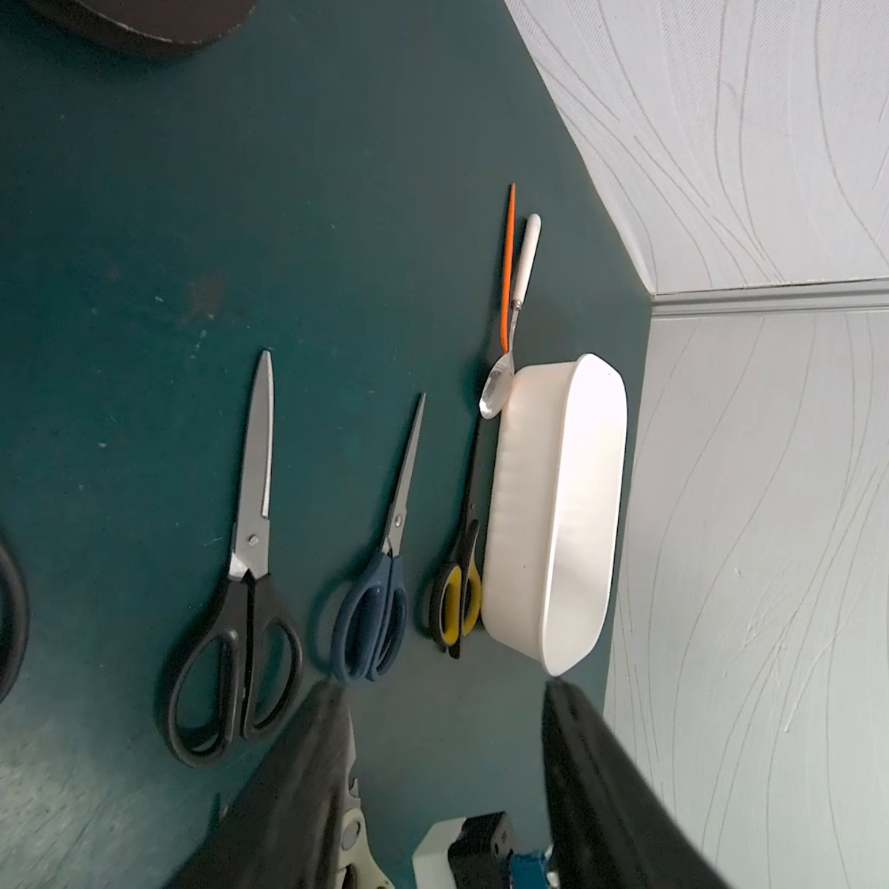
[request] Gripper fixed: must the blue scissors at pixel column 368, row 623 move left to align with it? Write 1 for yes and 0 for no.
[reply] 0
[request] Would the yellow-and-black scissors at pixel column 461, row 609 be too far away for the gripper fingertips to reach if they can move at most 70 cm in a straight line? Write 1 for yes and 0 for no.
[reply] 0
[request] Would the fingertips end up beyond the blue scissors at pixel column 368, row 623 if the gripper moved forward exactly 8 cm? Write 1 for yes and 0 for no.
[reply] 0
